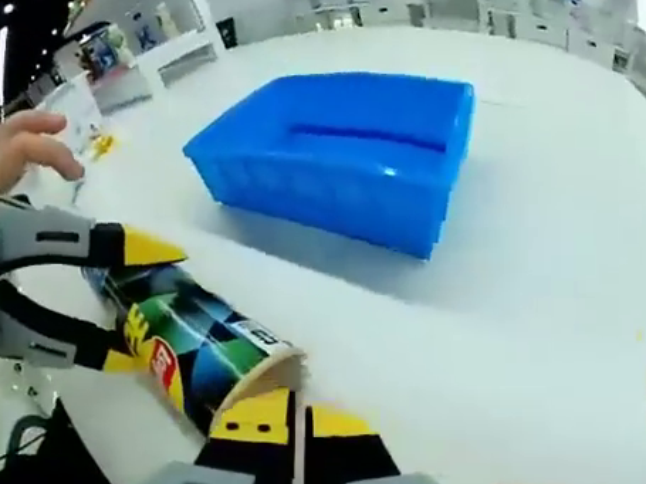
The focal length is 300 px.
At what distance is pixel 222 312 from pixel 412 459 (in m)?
0.128

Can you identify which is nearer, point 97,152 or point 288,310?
point 288,310

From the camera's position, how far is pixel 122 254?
0.149 m

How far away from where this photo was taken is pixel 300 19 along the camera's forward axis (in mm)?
2199

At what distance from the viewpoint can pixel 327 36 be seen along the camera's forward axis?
2.734ft

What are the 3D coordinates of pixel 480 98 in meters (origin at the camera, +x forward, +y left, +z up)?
(0.357, -0.234, 0.208)

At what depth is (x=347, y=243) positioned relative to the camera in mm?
230

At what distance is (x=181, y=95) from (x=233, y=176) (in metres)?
0.663

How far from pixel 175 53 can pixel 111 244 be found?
1.053 metres

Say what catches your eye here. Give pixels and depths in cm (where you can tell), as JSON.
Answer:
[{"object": "chip container", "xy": [186, 335], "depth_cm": 12.3}, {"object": "white counter", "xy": [534, 278], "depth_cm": 17.6}, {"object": "blue box", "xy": [342, 158]}]

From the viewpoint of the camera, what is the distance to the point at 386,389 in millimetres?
153

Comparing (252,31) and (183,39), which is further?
(252,31)

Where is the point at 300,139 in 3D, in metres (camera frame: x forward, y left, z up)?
(0.342, 0.025, 0.122)

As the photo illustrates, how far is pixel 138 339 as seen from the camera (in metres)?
0.132

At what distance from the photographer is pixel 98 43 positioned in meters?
0.742

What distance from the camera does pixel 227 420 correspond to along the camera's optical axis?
0.266 feet

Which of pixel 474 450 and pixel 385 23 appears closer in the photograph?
pixel 474 450

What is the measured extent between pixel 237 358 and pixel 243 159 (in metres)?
0.146
